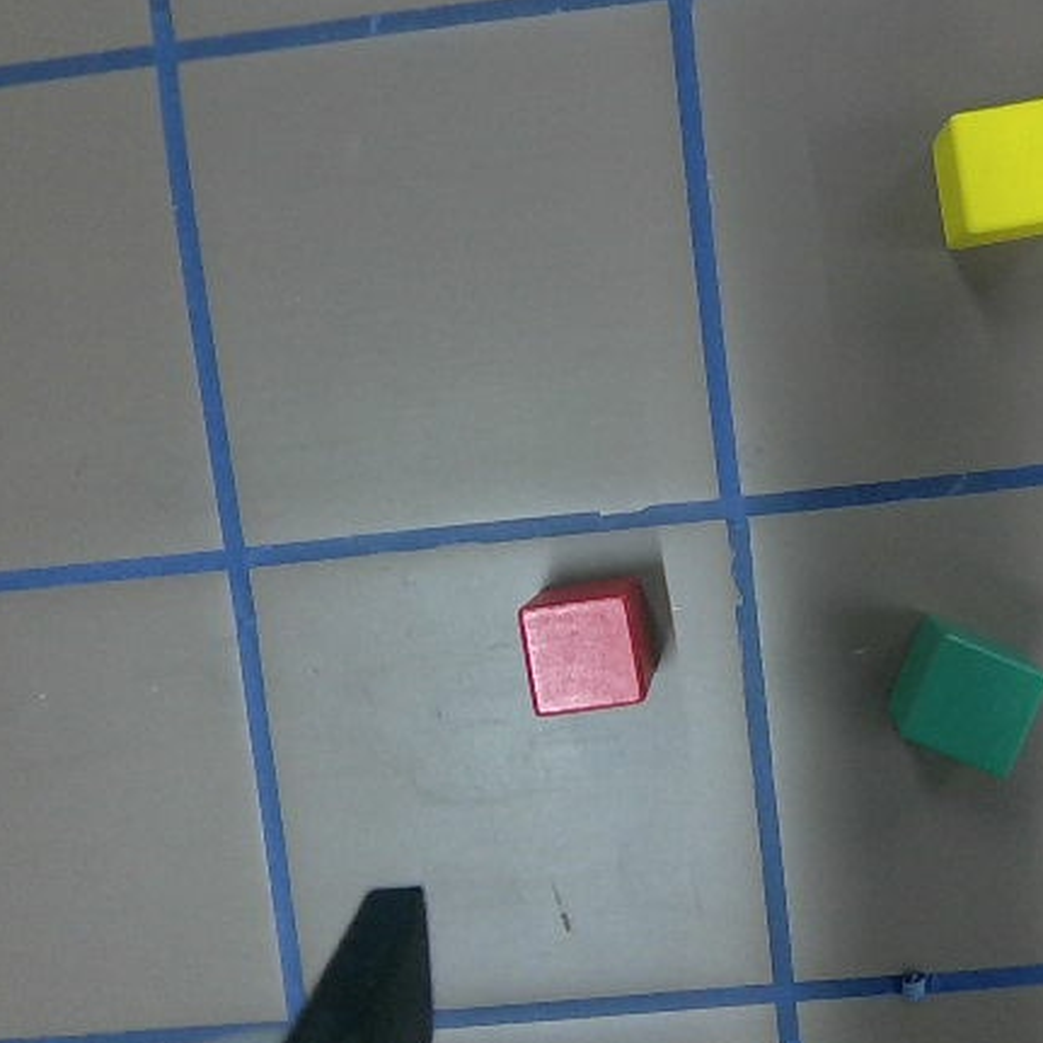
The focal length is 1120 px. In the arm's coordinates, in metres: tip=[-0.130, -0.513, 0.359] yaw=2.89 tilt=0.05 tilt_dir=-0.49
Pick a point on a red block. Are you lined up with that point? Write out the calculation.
Red block: at (589, 654)
Where the gripper would land: (741, 552)
Gap right in the image ≈ -0.065 m
Gap up in the image ≈ -0.036 m
Image right, in the arm's axes = (cos(yaw), sin(yaw)) = (cos(2.89), sin(2.89)) = (-0.969, 0.249)
Image up, in the arm's axes = (-sin(yaw), cos(yaw)) = (-0.249, -0.969)
Move = gap right × image right + gap up × image up = -0.065 × (-0.969, 0.249) + (-0.036) × (-0.249, -0.969) = (0.072, 0.019) m
Goal = tip + move = (-0.130, -0.513) + (0.072, 0.019) = (-0.058, -0.494) m
Distance to move = √(0.072² + 0.019²) = 0.074 m
Lined up (within 0.02 m)? 0.074 ≥ 0.02, so no
